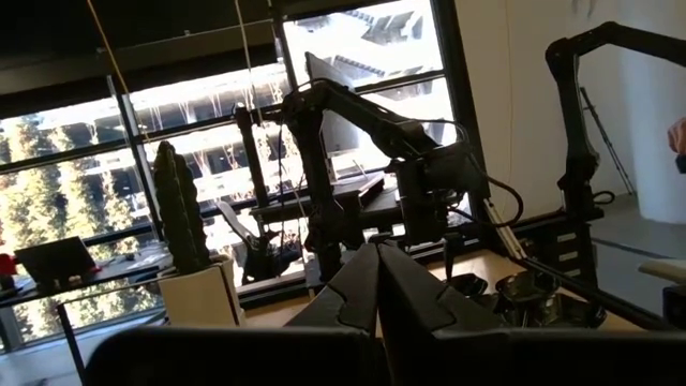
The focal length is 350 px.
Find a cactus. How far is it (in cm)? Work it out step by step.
Position in the image: (175, 187)
Endpoints: (165, 140), (192, 272)
Apparent size = √((192 - 165)² + (272 - 140)²) = 135 px
Real size ≈ 22.9 cm
Distance from the camera = focal length × real size / apparent size = 350 × 22.9 / 135 = 59.4 cm
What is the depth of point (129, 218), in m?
2.975
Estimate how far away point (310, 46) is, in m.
2.963
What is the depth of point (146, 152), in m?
2.914
